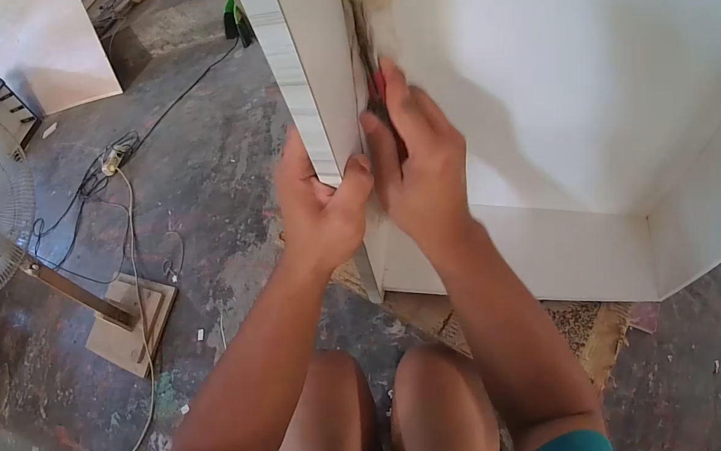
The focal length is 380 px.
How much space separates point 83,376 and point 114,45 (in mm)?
1899

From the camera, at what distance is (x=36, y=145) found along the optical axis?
1.91 m

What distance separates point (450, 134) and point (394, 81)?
6.0 centimetres

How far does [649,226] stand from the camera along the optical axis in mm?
487

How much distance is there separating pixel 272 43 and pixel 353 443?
1.781ft

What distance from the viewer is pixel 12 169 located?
54.2 centimetres

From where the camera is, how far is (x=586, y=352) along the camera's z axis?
0.45m

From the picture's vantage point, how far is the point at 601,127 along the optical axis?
37.6 cm

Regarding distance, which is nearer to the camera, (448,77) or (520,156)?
(448,77)

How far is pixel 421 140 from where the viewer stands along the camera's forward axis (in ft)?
0.89

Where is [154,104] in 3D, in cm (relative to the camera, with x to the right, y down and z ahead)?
(-106.7, -64.4, 169.8)

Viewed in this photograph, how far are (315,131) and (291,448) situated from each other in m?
0.49

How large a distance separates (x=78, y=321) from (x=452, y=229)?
153.6 cm

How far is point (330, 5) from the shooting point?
24.2 cm

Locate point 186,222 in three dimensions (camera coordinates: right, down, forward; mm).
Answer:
(-618, -9, 1247)

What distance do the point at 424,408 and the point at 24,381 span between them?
5.614 feet

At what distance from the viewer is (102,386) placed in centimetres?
99.2

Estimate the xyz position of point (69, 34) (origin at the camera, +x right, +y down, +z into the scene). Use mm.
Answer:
(-1620, -1122, 1466)

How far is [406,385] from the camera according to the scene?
0.53 meters
